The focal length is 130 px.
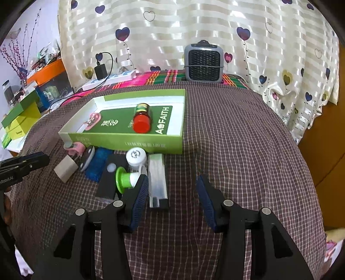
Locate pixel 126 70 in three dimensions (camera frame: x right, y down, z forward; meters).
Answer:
(-0.207, -0.344, 0.518)

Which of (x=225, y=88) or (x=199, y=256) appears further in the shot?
(x=225, y=88)

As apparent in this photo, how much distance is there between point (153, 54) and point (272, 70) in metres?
0.535

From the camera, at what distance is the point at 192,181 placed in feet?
0.509

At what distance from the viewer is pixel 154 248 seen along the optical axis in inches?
4.01

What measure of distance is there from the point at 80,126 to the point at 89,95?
6.77 inches

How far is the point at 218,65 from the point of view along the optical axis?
1.033 ft

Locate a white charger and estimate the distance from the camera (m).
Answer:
[66,167], 0.158 m

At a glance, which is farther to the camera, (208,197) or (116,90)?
(116,90)

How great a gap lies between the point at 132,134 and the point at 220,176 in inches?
4.89

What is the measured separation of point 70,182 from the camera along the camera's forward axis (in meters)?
0.158

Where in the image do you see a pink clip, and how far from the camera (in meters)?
(93, 121), 0.257 meters

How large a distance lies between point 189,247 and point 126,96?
30.5 cm

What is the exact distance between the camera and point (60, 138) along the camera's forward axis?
23.5cm

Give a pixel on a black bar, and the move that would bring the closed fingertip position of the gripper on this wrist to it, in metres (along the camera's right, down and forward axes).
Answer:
(109, 178), offset (-0.074, 0.004, 0.013)

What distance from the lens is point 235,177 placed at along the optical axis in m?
0.152

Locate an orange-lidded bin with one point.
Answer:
[47,74]

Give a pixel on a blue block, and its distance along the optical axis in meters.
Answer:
(97, 163), 0.165 meters

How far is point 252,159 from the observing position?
169 millimetres

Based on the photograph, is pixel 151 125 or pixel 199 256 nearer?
pixel 199 256

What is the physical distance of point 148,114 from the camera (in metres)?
0.213

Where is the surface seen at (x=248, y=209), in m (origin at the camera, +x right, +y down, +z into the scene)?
(0.050, 0.042, 0.068)

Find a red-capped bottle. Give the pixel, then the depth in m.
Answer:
(142, 121), 0.201 m
